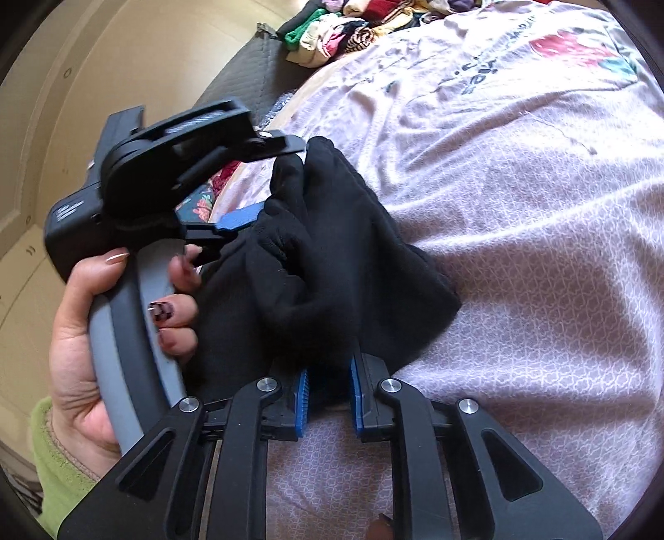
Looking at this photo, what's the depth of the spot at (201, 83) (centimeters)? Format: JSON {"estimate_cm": 147.1}
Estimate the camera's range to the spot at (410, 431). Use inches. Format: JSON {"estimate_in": 2.2}
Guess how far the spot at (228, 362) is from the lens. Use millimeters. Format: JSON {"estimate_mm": 121}
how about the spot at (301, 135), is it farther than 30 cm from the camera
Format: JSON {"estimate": true}
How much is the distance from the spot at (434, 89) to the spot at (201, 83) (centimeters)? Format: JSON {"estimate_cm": 222.1}
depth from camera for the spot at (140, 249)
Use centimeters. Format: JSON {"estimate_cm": 11.9}
